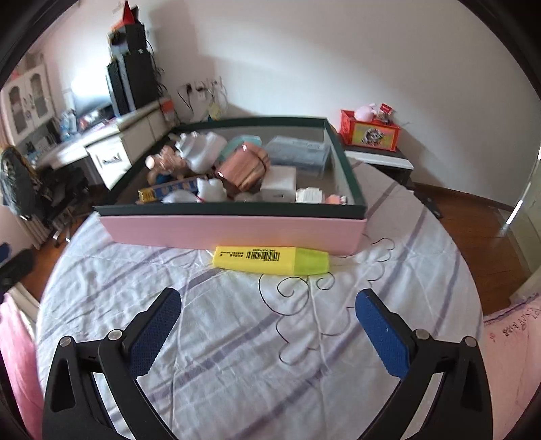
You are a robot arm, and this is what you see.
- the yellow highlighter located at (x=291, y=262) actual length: 10.2 centimeters
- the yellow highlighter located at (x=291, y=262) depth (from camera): 17.1 centimeters
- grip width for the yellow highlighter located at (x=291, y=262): 2.3 centimeters
